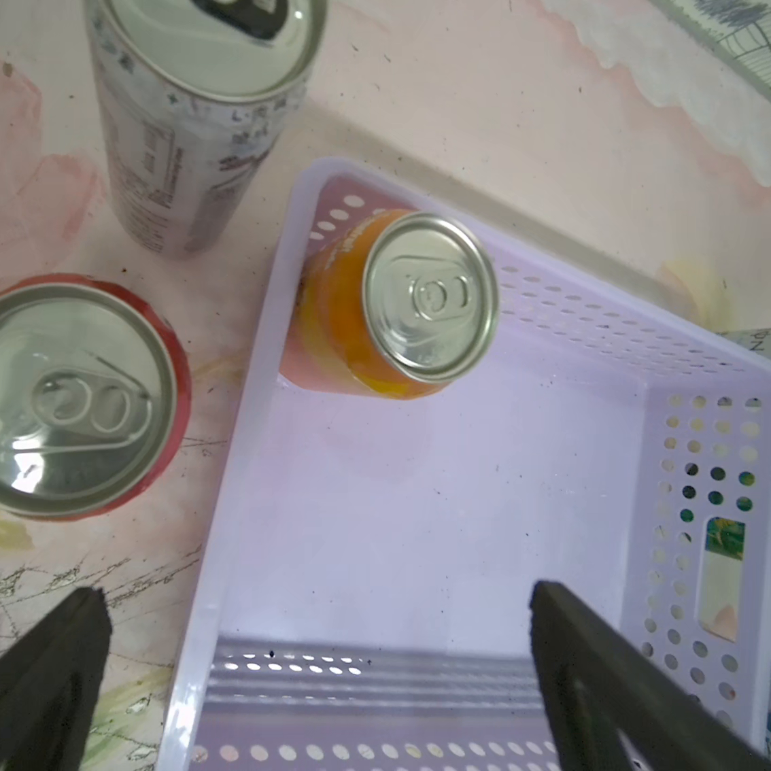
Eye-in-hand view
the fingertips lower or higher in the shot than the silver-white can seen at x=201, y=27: Lower.
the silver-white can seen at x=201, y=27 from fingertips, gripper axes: Left: 2.6 centimetres, up: 10.3 centimetres and forward: 6.1 centimetres.
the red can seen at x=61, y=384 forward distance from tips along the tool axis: 3.8 centimetres.
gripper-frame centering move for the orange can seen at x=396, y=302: Right: 2.6 centimetres and up: 3.4 centimetres.
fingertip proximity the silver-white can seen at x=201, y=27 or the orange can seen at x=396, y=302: The orange can.
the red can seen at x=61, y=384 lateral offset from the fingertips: Left: 6.5 centimetres.
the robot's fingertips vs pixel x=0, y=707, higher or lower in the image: Higher.
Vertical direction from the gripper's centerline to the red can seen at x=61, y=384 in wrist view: Up.
